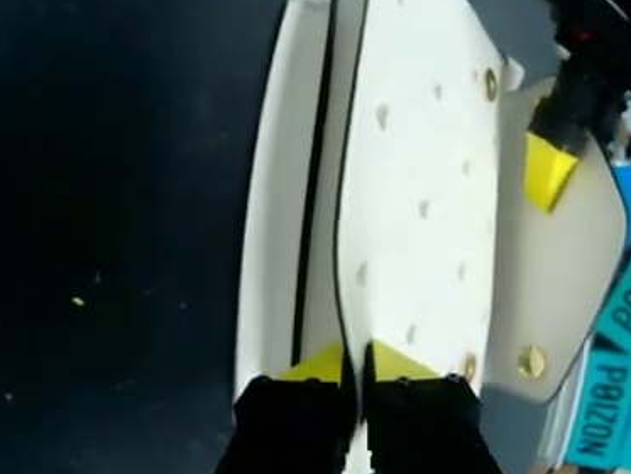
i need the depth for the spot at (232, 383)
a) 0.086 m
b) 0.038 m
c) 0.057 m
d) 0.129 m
d
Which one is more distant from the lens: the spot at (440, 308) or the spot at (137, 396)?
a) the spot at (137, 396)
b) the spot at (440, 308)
b
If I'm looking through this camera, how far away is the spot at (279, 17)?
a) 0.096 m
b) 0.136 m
b
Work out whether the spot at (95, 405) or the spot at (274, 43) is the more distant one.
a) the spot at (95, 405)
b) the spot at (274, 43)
b
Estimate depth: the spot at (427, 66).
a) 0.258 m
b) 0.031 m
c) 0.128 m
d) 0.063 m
c
